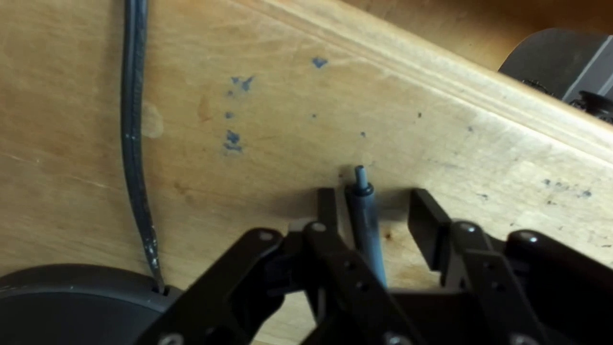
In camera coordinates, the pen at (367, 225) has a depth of 167 mm.
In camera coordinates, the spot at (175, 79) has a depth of 138 mm.
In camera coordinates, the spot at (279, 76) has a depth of 138 mm.
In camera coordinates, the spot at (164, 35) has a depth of 130 mm.
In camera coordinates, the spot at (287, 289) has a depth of 119 mm.
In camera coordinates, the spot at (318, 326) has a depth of 85 mm.
